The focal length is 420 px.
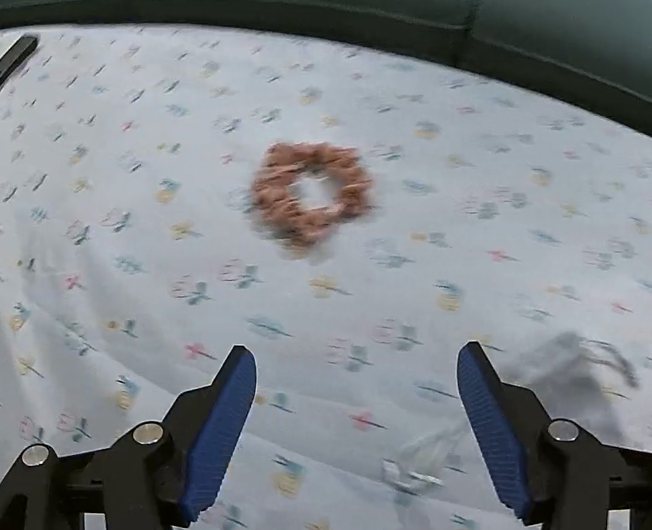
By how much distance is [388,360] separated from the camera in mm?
224

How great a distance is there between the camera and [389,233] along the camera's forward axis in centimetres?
26.2

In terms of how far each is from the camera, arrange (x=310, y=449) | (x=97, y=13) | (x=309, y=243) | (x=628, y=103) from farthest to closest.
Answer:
(x=97, y=13) → (x=628, y=103) → (x=309, y=243) → (x=310, y=449)

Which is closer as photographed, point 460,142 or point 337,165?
point 337,165

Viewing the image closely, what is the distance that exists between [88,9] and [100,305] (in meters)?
0.864

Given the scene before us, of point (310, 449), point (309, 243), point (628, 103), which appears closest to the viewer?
point (310, 449)

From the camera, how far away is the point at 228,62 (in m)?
0.336

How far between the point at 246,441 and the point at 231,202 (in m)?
0.150

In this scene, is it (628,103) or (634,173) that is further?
(628,103)

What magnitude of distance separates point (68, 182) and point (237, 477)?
241 mm

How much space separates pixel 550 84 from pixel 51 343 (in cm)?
81.7

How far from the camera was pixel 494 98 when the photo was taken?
32.8cm

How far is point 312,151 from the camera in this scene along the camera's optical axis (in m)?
0.274

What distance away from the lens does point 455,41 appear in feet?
2.111

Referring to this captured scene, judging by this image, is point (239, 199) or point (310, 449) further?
point (239, 199)

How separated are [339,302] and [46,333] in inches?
7.41

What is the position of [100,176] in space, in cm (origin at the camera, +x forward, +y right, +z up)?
(27.4, -16.9, 6.3)

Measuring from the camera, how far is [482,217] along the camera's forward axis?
0.886ft

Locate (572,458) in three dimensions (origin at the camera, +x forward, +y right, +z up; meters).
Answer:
(0.063, 0.046, -0.038)

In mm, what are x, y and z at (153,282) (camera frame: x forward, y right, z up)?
(239, -105, -12)

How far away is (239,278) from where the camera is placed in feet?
0.800

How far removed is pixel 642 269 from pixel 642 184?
98 mm

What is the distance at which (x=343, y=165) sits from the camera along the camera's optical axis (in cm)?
26.9
